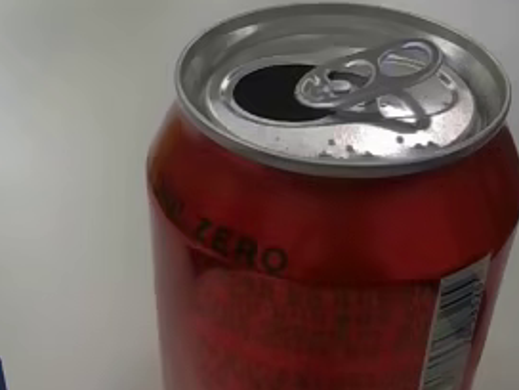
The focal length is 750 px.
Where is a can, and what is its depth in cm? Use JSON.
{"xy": [331, 239], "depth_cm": 11.2}
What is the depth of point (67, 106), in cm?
35.2
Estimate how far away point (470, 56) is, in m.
0.133
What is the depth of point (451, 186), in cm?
11.4
